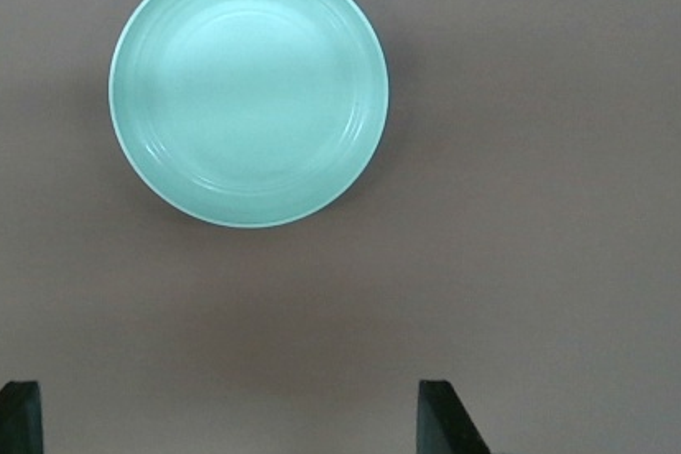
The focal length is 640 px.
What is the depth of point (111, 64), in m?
0.467
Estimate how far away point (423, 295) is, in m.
0.532
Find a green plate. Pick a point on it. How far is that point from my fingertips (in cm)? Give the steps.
Where the fingertips would meet: at (231, 394), depth ~ 16.4 cm
Green plate: at (250, 71), depth ~ 46.9 cm
Ahead = object depth - fingertip depth = 46.9 - 16.4 = 30.5 cm
Right of the fingertips ~ -0.5 cm
Down from the fingertips ~ -12.2 cm
Distance = sqrt(ahead**2 + right**2 + down**2) = sqrt(30.5**2 + (-0.5)**2 + (-12.2)**2) = 32.9 cm
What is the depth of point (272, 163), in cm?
48.8
